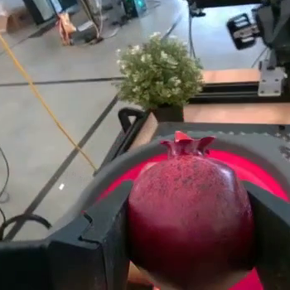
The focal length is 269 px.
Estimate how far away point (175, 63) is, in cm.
53.1
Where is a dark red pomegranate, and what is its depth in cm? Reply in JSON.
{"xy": [190, 211], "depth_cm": 7.8}
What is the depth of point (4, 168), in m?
2.428
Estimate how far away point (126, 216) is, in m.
0.083
